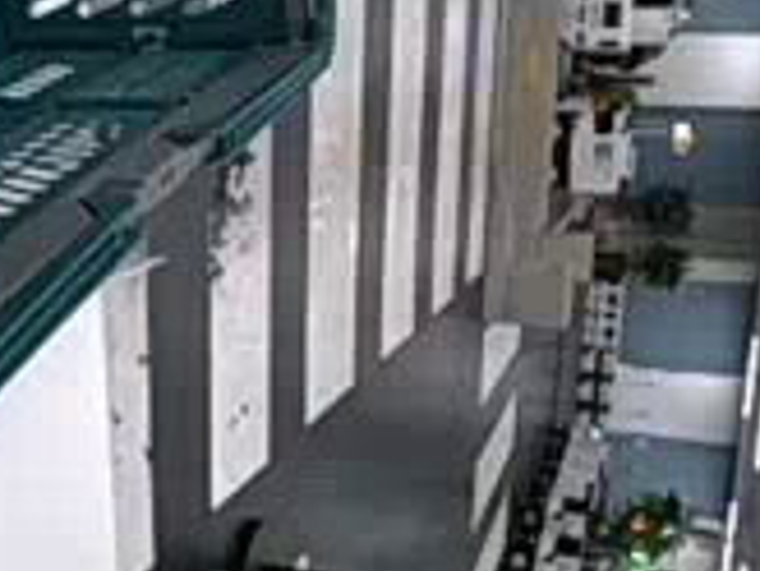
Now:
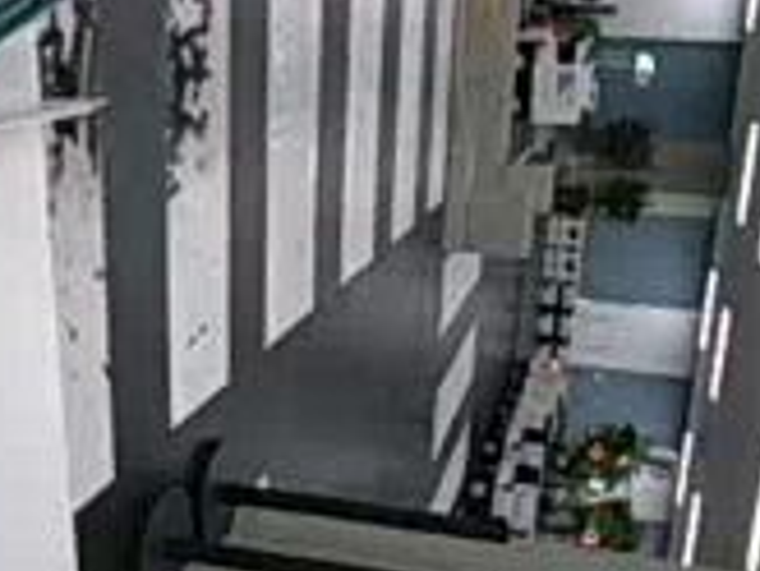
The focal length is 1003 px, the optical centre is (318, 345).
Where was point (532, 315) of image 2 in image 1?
[571, 383]
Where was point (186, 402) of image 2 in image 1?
[227, 483]
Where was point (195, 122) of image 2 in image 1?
[238, 204]
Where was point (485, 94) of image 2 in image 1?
[524, 168]
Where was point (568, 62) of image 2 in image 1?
[606, 132]
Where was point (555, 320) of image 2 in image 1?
[594, 386]
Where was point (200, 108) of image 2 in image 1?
[243, 191]
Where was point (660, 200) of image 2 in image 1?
[701, 265]
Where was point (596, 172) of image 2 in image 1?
[635, 238]
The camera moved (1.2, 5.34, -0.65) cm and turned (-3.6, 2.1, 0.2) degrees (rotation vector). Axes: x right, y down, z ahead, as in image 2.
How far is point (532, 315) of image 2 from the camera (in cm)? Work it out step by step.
In image 1: (571, 383)
Lens distortion: small
With the camera's turn undone = (571, 383) rotated by (3.6, -2.1, -0.2) degrees = (532, 319)
Disparity in y = 319 - 315 = 4 px, too small to triangulate
Depth ~ 1359.8 cm
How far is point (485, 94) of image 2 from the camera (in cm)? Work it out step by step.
In image 1: (524, 168)
Lens distortion: small
With the camera's turn undone = (524, 168) rotated by (3.6, -2.1, -0.2) degrees = (488, 103)
Disparity in y = 103 - 94 = 9 px, too small to triangulate
Depth ~ 693.7 cm
